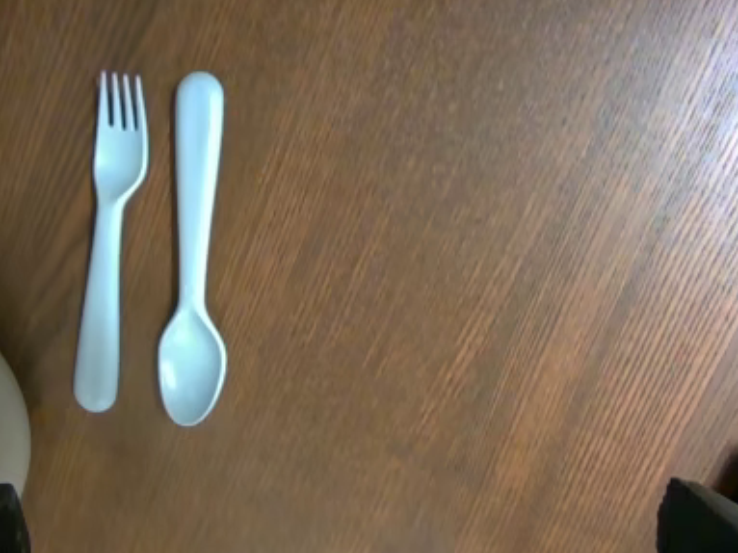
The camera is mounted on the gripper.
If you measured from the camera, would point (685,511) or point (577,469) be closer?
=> Point (685,511)
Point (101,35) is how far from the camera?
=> 280 millimeters
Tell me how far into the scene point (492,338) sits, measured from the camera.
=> 288 millimeters
